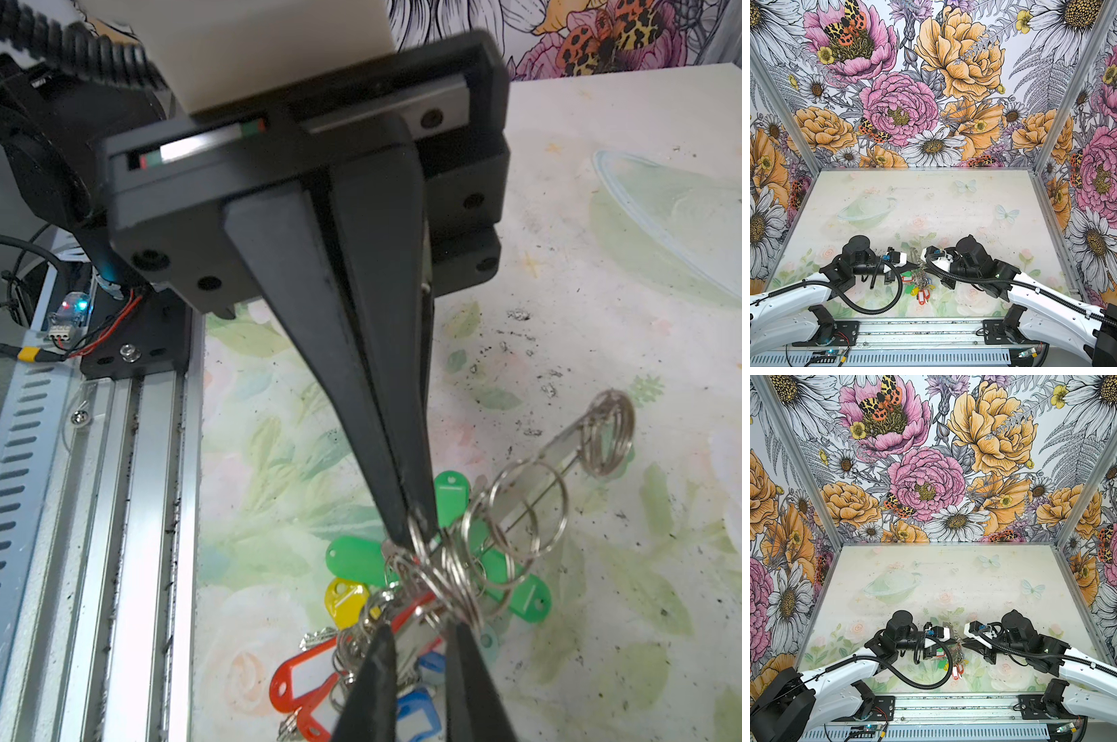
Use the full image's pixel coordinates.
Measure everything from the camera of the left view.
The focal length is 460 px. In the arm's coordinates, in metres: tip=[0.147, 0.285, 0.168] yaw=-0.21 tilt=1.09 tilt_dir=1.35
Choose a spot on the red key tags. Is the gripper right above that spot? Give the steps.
Red key tags: at (304, 676)
Where the gripper would land: (409, 700)
Offset right in the image ≈ -0.053 m
Offset up in the image ≈ 0.009 m
Image right, in the arm's axes = (cos(yaw), sin(yaw)) = (cos(-0.21), sin(-0.21)) = (0.978, -0.208)
Image up, in the arm's axes = (-sin(yaw), cos(yaw)) = (0.208, 0.978)
Move = offset right · image right + offset up · image up = -0.053 · (0.978, -0.208) + 0.009 · (0.208, 0.978) = (-0.050, 0.020) m
Goal = tip + move = (0.147, 0.285) + (-0.050, 0.020) = (0.097, 0.305) m
Length of the move = √((-0.050)² + 0.020²) = 0.054 m
Lined up (within 0.02 m)? 0.054 ≥ 0.02, so no
